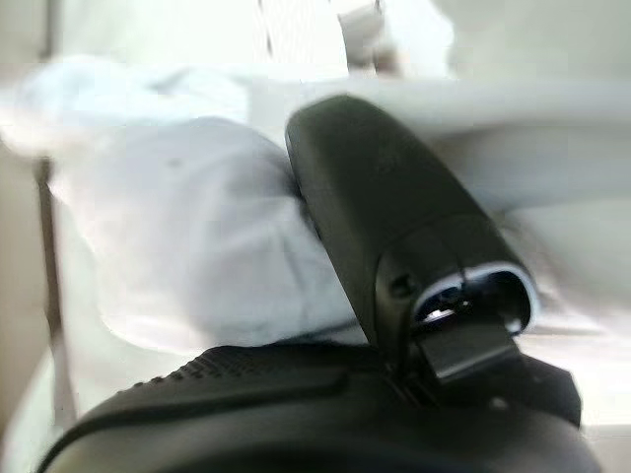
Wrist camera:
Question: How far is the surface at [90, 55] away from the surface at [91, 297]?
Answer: 0.386m

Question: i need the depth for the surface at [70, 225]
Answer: 0.479m

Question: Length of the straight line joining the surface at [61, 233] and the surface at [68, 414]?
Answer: 0.275m

